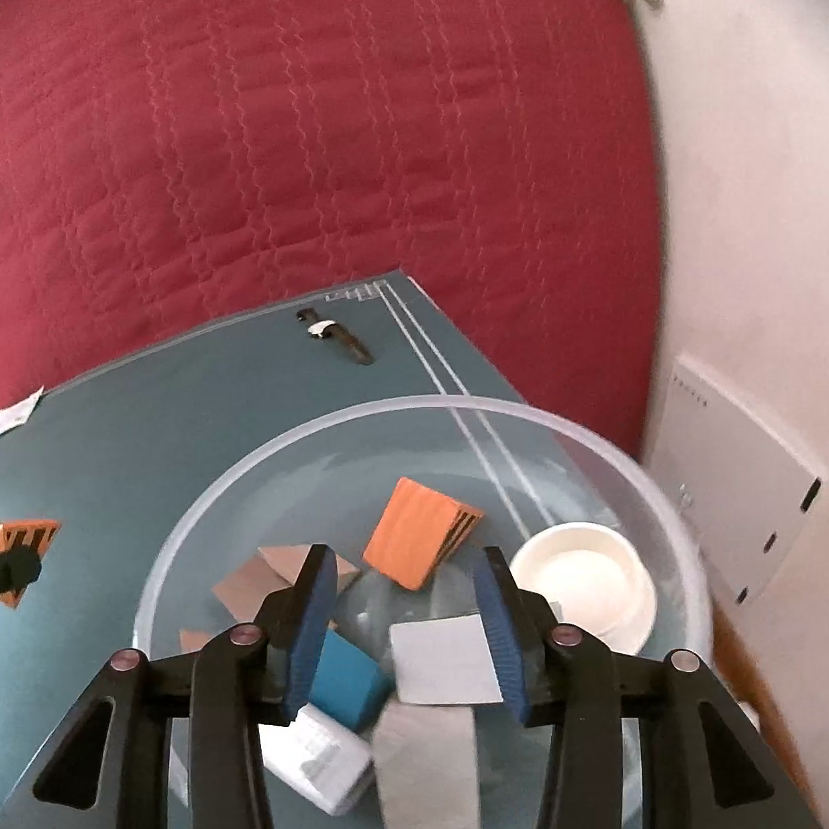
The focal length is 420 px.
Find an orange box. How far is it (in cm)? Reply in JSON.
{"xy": [421, 527], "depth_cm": 17.6}
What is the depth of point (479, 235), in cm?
55.4
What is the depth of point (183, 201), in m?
0.448
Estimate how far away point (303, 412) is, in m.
0.304
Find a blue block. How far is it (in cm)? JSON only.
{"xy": [351, 687], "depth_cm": 12.5}
